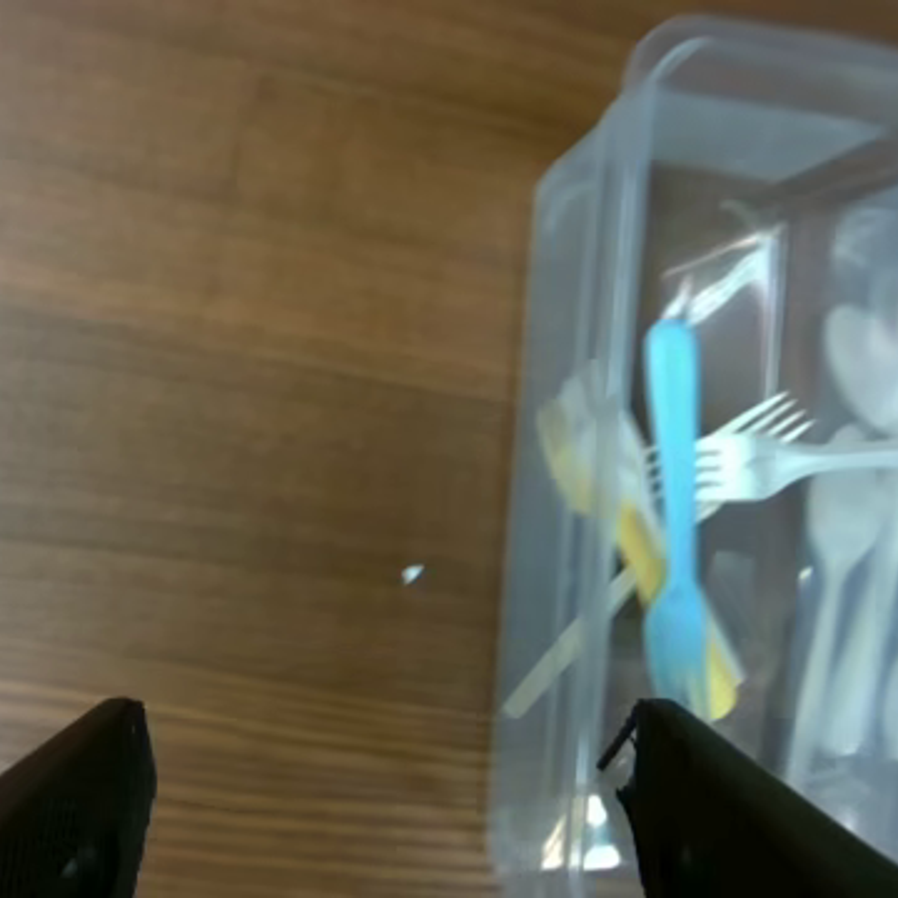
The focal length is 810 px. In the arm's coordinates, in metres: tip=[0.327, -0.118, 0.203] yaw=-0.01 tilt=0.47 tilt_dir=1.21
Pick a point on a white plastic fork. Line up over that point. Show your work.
White plastic fork: at (749, 465)
Where the gripper would land: (294, 531)
Error right in the image ~ 0.191 m
Error up in the image ~ 0.027 m
Image right, in the arm's axes = (cos(yaw), sin(yaw)) = (cos(-0.01), sin(-0.01)) = (1.000, -0.010)
Image up, in the arm's axes = (-sin(yaw), cos(yaw)) = (0.010, 1.000)
Move = error right * image right + error up * image up = 0.191 * (1.000, -0.010) + 0.027 * (0.010, 1.000) = (0.191, 0.025) m
Target = tip + move = (0.327, -0.118) + (0.191, 0.025) = (0.518, -0.093) m
Length of the move = sqrt(0.191**2 + 0.025**2) = 0.193 m
Lined up before the move (within 0.02 m)? 0.193 >= 0.02, so no
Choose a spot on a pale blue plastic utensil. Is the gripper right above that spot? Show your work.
Pale blue plastic utensil: at (677, 614)
Where the gripper would land: (294, 531)
Error right in the image ~ 0.159 m
Error up in the image ~ -0.036 m
Image right, in the arm's axes = (cos(yaw), sin(yaw)) = (cos(-0.01), sin(-0.01)) = (1.000, -0.010)
Image up, in the arm's axes = (-sin(yaw), cos(yaw)) = (0.010, 1.000)
Move = error right * image right + error up * image up = 0.159 * (1.000, -0.010) + (-0.036) * (0.010, 1.000) = (0.159, -0.038) m
Target = tip + move = (0.327, -0.118) + (0.159, -0.038) = (0.486, -0.156) m
Length of the move = sqrt(0.159**2 + (-0.038)**2) = 0.163 m
Lined up (within 0.02 m)? 0.163 >= 0.02, so no
